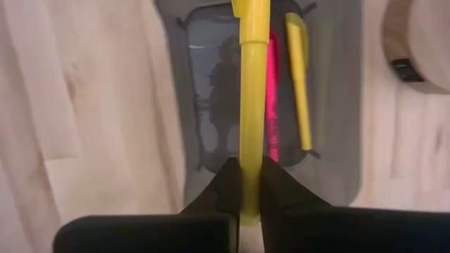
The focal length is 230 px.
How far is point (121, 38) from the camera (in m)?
0.23
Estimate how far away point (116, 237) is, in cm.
3.5
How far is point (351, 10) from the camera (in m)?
0.23
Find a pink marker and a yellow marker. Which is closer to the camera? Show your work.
Pink marker: at (272, 148), depth: about 24.6 cm
Yellow marker: at (297, 32), depth: about 21.7 cm
Depths: 21.7 < 24.6
Closer to the camera: yellow marker
